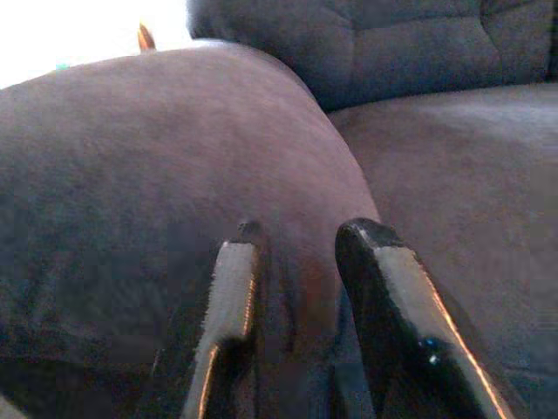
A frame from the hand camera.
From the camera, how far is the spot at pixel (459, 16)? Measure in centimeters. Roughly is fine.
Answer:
about 60 cm
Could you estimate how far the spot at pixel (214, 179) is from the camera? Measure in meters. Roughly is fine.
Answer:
about 0.15 m
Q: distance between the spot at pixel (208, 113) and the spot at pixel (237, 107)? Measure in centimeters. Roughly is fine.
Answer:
about 2 cm
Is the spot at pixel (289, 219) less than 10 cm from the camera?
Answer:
no
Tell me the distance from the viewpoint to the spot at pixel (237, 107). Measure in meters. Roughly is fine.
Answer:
about 0.21 m
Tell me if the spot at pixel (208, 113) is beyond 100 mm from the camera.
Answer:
yes
